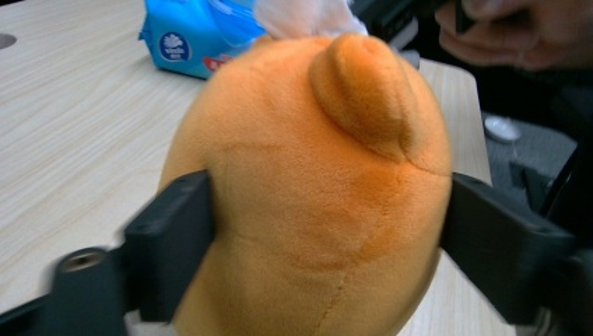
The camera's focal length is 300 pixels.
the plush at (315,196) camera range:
0.075 metres
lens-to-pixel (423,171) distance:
0.077 metres
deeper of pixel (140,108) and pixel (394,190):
Pixel (140,108)
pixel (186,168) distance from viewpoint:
0.087 metres
